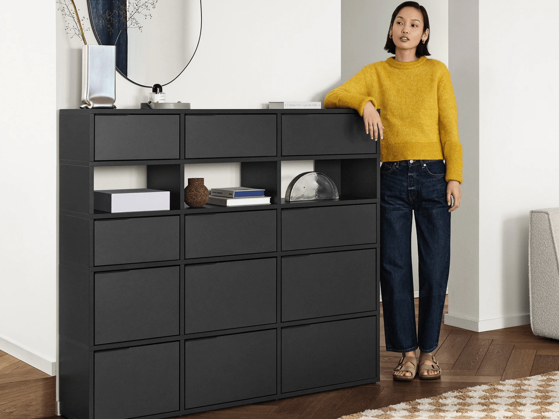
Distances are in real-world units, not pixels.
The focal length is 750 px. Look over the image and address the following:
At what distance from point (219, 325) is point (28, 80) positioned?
3.94 ft

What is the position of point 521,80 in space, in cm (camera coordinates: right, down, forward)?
(143, -77, 439)

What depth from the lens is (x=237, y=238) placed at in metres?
2.99

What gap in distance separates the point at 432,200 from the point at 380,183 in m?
0.25

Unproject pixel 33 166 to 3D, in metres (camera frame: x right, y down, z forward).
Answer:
(-0.95, -0.17, 2.89)

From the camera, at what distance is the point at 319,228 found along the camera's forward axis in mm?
3188

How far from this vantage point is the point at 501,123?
4326 millimetres

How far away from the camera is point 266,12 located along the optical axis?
11.0ft

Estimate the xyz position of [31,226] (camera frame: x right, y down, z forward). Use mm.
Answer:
(-971, 66, 2925)

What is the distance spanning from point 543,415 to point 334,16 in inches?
78.0

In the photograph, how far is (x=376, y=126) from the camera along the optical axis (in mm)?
3200

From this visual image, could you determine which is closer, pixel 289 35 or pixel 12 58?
pixel 12 58

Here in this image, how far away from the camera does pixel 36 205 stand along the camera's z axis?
2.91 metres

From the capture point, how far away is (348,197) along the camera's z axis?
3410mm

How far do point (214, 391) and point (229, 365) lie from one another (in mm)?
117

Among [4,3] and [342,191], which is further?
[342,191]

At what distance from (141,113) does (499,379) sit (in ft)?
6.62

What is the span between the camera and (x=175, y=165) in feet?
9.56

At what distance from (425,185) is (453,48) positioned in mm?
1366

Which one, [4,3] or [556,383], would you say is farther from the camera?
[556,383]

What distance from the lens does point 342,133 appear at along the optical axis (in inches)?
127
